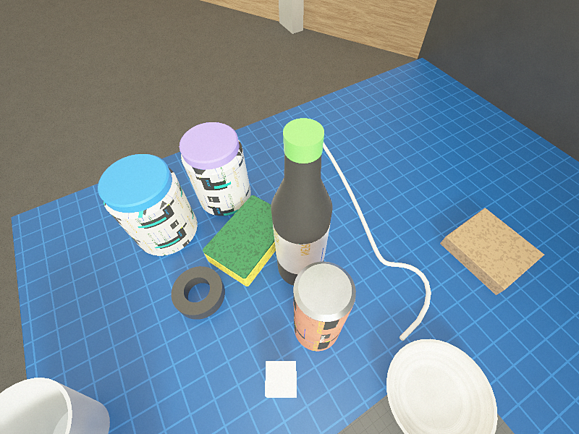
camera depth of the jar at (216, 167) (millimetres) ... 378
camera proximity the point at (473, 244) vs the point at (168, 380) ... point at (168, 380)
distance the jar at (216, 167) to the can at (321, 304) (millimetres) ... 214
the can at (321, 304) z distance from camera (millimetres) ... 254
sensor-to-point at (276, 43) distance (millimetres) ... 2380
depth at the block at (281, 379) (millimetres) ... 316
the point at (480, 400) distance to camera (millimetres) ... 318
